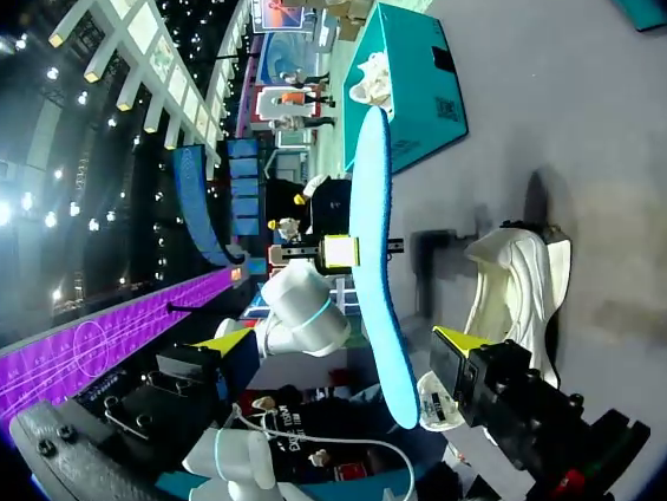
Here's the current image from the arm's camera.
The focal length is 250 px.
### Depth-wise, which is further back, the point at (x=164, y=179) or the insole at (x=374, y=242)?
The point at (x=164, y=179).

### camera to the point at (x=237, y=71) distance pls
673.4 cm.

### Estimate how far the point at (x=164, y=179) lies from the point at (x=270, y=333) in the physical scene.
729.7 cm.

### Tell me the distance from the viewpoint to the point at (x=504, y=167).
27.7 cm.

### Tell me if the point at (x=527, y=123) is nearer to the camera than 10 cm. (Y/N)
N.

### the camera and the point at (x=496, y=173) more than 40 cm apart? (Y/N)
N.

